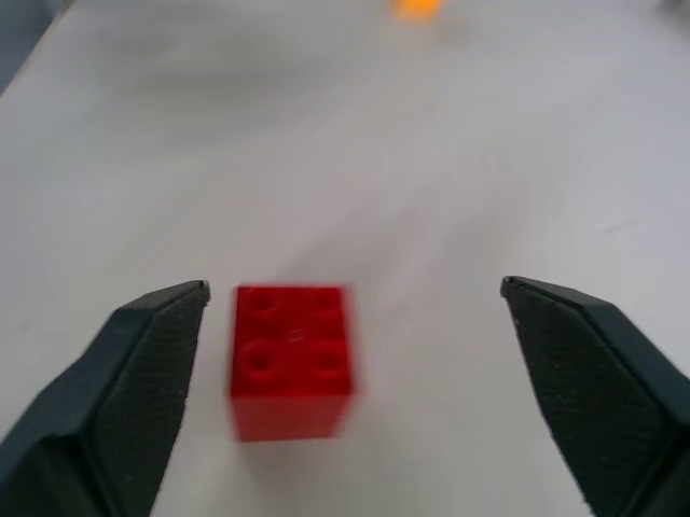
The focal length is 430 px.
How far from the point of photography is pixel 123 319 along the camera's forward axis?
73mm

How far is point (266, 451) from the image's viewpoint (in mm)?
130

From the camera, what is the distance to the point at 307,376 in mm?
110

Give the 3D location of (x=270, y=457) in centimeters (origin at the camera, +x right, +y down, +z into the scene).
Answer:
(-2.0, 6.2, 12.9)

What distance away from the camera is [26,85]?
228 mm

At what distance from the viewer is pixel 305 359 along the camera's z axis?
11.3 cm

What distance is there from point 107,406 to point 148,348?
0.013m

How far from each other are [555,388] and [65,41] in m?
0.318

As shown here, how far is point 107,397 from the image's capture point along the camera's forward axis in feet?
0.192

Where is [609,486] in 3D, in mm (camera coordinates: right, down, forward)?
(43, 37, 66)

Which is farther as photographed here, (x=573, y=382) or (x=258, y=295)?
(x=258, y=295)

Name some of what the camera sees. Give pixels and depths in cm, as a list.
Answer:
- cube (291, 360): 11.2 cm

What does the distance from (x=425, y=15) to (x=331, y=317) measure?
34.6cm

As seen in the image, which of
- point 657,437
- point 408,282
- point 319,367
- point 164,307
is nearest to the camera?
point 657,437

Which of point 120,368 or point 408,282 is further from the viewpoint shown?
point 408,282

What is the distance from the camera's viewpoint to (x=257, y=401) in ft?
0.348

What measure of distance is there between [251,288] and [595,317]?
0.086 meters

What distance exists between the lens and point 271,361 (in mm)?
111
